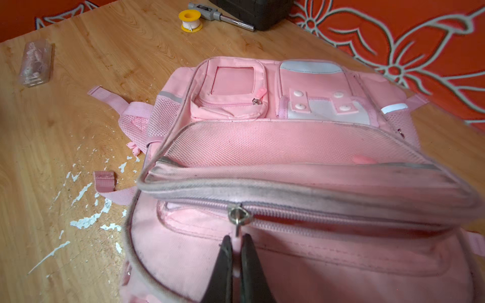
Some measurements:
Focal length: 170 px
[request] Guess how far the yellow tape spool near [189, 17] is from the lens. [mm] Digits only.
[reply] 458
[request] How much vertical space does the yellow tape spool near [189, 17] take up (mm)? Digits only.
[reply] 24
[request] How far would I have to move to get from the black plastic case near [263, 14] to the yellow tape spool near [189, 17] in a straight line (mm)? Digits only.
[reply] 199
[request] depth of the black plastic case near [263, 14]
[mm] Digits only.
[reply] 414
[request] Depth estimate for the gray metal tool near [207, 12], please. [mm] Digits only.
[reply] 465
